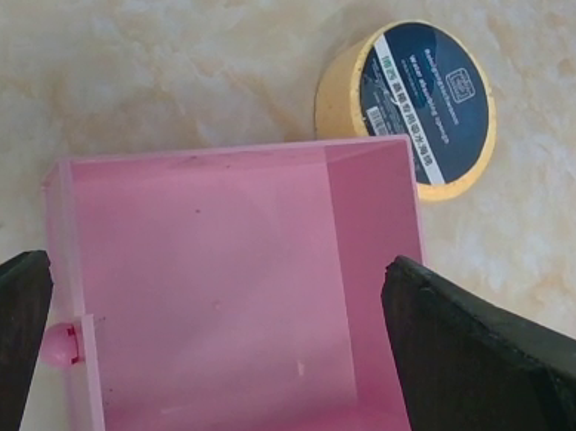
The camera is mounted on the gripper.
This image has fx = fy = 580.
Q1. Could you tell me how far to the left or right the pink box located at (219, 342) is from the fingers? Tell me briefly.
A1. Just about 0.4cm right.

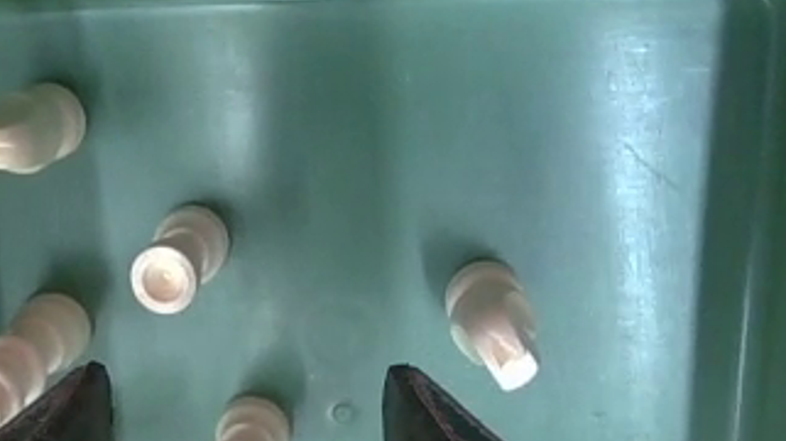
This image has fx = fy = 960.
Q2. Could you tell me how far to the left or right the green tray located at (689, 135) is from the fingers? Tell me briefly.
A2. Just about 9.0cm right.

